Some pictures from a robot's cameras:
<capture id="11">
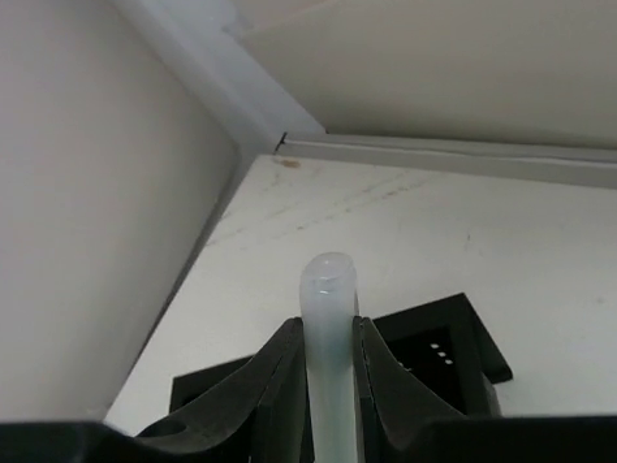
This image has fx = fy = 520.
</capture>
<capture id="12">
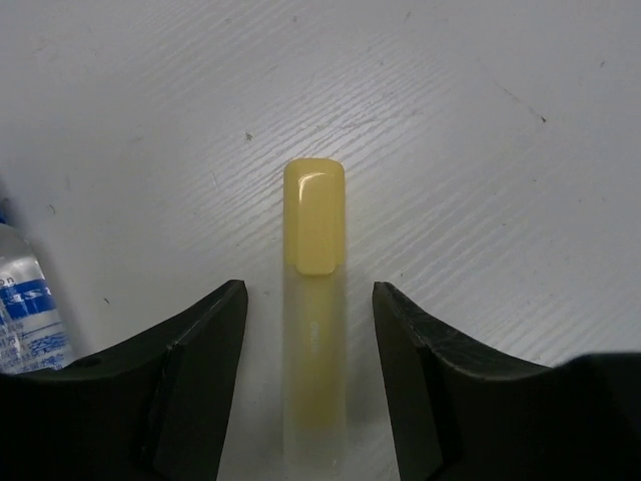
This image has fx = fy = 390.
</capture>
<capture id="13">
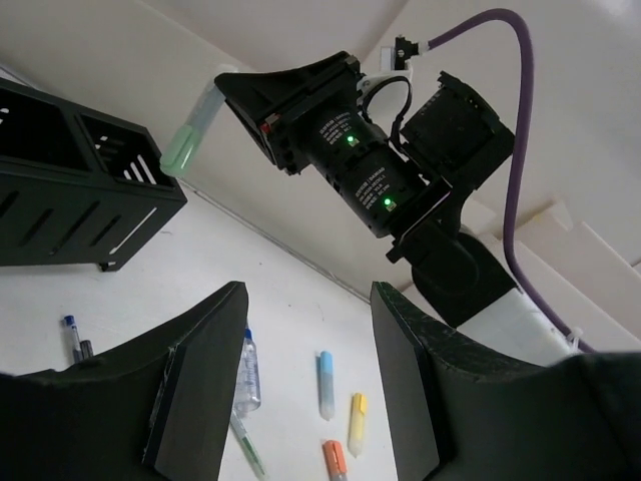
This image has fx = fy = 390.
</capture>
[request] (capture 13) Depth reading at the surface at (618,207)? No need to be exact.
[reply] 903 mm.
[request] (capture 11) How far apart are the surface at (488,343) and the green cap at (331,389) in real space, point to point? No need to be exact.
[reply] It comes to 173 mm.
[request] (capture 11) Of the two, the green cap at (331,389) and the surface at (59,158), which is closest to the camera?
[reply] The green cap at (331,389) is closest.
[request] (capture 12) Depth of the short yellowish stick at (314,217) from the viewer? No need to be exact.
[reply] 146 mm.
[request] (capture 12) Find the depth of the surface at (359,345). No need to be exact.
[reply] I'd say 154 mm.
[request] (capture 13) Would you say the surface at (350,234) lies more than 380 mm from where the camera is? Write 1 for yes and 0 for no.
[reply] 1
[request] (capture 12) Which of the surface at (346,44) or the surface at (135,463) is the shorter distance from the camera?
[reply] Going with the surface at (135,463).
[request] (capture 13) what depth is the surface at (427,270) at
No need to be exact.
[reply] It's roughly 277 mm from the lens.
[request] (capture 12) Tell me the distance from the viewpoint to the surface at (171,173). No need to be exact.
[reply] Maybe 159 mm.
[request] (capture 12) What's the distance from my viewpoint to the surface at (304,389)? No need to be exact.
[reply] Around 151 mm.
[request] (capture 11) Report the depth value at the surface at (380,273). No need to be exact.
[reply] 447 mm from the camera.
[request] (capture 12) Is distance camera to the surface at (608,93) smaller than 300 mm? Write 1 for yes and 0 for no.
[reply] 1
